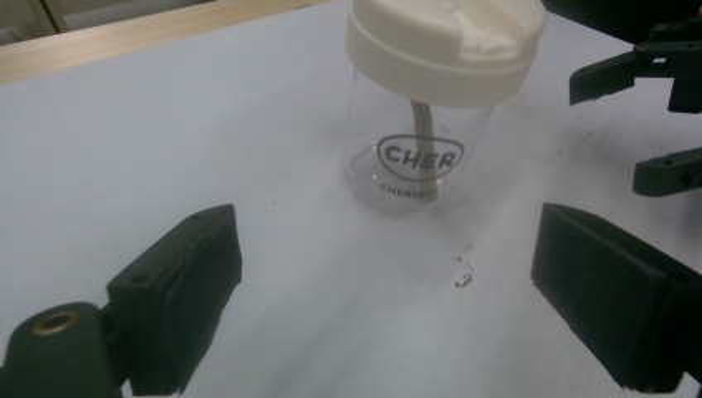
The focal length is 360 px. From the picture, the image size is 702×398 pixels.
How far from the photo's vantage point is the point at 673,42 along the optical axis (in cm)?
22.9

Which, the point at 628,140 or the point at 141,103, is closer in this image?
the point at 141,103

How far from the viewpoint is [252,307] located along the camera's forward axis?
17.1 cm

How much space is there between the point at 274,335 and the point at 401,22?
141mm

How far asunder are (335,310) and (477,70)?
123mm

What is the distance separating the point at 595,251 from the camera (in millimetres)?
76

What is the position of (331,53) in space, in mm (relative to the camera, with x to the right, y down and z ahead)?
(-18, -134, 332)

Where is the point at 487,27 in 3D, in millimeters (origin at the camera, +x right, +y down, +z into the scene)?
(49, -62, 128)

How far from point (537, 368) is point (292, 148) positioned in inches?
7.39

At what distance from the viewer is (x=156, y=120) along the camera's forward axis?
247mm

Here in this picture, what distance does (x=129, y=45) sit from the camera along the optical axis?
339 mm

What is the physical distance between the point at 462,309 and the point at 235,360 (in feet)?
0.36

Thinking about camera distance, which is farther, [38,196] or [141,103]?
[141,103]

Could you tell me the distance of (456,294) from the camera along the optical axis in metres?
0.19

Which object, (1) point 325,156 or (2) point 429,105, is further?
(1) point 325,156

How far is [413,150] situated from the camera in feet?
0.56

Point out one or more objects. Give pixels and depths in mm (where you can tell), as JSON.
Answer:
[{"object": "clear glass cup", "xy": [414, 171]}, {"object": "cream lid", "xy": [447, 40], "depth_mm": 126}]

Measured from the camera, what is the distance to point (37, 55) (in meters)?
0.30
